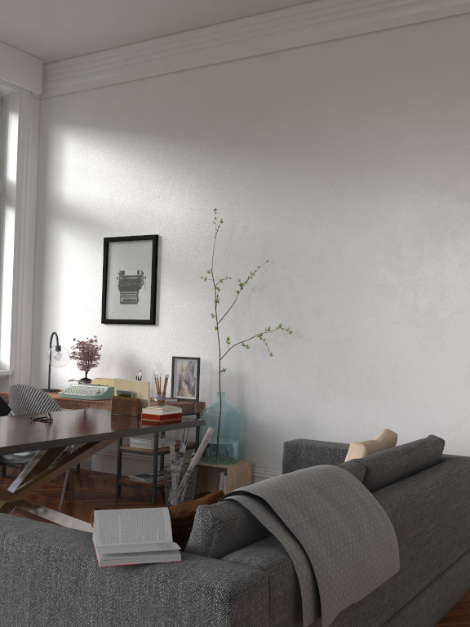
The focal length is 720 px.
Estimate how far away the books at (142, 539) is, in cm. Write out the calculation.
Edges: (92, 538), (172, 533)
Physical size ~ 23.5 cm
Size in the image = sqrt((172 - 92)**2 + (538 - 533)**2) = 80 px
Distance from the camera = focal length * physical size / size in the image = 720 * 23.5 / 80 = 211.5 cm
